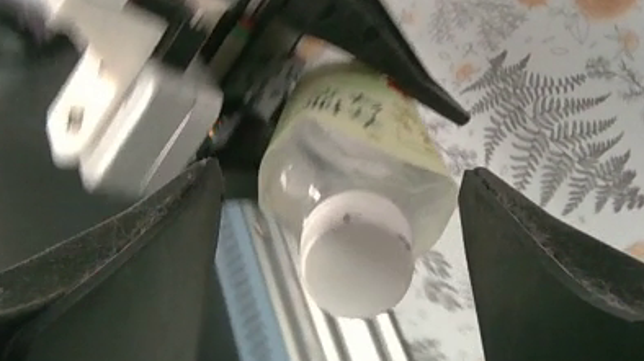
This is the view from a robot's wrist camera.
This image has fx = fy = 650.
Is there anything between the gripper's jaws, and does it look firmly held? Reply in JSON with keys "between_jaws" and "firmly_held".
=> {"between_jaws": "a capped translucent bottle with a label", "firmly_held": "unclear"}
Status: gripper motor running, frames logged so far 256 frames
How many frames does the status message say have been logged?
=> 256 frames
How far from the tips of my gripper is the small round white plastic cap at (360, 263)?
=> roughly 3 cm
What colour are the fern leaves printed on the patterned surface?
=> Grey
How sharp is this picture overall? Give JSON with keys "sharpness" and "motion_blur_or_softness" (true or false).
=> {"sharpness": "soft", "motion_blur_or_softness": true}
